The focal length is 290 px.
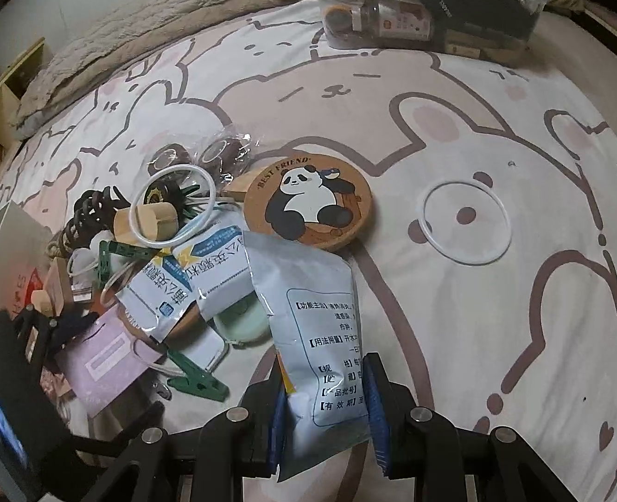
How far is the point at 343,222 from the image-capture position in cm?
19.6

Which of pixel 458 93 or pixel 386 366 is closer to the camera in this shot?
pixel 386 366

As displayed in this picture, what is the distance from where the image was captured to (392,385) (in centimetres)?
8.7

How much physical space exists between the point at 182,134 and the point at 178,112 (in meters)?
0.063

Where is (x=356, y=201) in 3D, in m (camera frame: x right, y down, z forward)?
(0.034, -0.037, 0.204)

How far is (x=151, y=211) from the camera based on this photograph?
0.213 metres

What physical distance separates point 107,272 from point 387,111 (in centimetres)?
31.1

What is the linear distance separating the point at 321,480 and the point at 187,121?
415 millimetres

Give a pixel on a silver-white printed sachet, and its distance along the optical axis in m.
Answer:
(312, 320), 0.093 m

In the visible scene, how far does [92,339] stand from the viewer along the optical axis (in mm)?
185

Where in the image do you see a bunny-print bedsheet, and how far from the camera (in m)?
(488, 316), 0.167 m

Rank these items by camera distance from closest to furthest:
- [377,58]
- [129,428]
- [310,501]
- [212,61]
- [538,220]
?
[310,501]
[129,428]
[538,220]
[377,58]
[212,61]

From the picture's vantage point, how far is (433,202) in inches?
8.45

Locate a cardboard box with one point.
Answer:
[5,247]

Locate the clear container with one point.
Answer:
(423, 9)

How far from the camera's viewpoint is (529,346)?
0.149 m

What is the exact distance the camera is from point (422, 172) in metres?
0.230

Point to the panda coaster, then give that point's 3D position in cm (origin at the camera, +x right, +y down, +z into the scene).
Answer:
(309,200), at (0.0, -3.7, 20.9)

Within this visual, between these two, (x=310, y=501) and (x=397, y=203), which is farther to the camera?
(x=397, y=203)

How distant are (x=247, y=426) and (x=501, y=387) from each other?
169mm

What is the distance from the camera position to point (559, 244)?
17.4 cm

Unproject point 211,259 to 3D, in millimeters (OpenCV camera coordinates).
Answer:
(-71, 5, 200)
